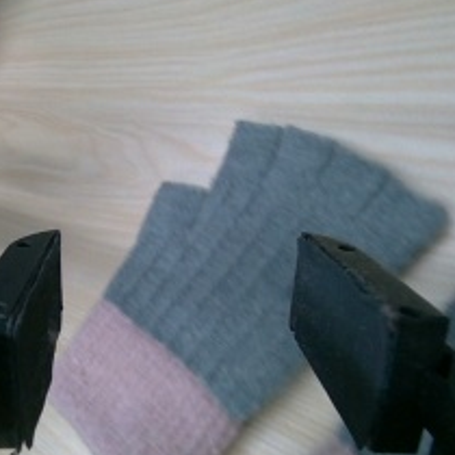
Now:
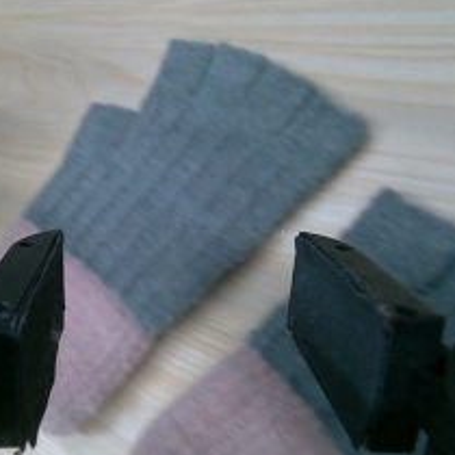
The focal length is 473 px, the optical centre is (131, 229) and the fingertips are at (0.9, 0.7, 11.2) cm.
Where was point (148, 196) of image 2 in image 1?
[226, 280]
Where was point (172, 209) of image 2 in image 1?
[251, 294]
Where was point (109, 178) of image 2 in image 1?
[185, 260]
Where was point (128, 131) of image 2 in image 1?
[201, 211]
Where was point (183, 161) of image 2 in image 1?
[258, 245]
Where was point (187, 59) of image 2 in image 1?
[255, 141]
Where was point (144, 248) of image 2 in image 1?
[225, 333]
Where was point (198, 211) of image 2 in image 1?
[277, 297]
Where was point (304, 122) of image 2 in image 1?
[380, 208]
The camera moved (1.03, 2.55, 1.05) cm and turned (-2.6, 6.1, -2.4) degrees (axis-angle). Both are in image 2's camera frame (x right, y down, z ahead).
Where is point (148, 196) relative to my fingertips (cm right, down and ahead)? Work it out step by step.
Match in image 1: (226, 280)
Lens distortion: small
Without the rotation = (226, 280) rotated by (2.6, -6.1, 2.4) degrees = (173, 261)
Disparity in y = 261 - 196 = 65 px
Pixels from centre = 261 - 229 = 32 px
Depth = (focal length * move down - pixels from centre * move ahead) / disparity = (473 * 2.55 - 32 * 1.05) / 65 = (1206.15 - 33.6) / 65 = 1172.55 / 65 = 18.0 cm
Right of the camera = (x - centre x) * depth / focal length = (148 - 131) * 18.0 / 473 = 0.6 cm
Down from the camera = (y - centre y) * depth / focal length = (196 - 229) * 18.0 / 473 = -1.3 cm
From the fingertips = (right, down, depth) - fingertips = (0.6, -1.3, 18.0) - (0.9, 0.7, 11.2) = (-0.3, -2.0, 6.8) cm
If I closed now, would that point be between the fingertips? no
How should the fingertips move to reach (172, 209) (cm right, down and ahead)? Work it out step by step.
Match in image 1: (251, 294)
Lens distortion: small
Without the rotation = (251, 294) rotated by (2.6, -6.1, 2.4) degrees = (196, 275)
Disparity in y = 275 - 209 = 66 px
Pixels from centre = 275 - 229 = 46 px
Depth = (focal length * move down - pixels from centre * move ahead) / disparity = (473 * 2.55 - 46 * 1.05) / 66 = (1206.15 - 48.3) / 66 = 1157.85 / 66 = 17.5 cm
Right of the camera = (x - centre x) * depth / focal length = (172 - 131) * 17.5 / 473 = 1.5 cm
Down from the camera = (y - centre y) * depth / focal length = (209 - 229) * 17.5 / 473 = -0.7 cm
From the fingertips = (right, down, depth) - fingertips = (1.5, -0.7, 17.5) - (0.9, 0.7, 11.2) = (0.6, -1.4, 6.3) cm
If I closed now, would that point be between the fingertips? no
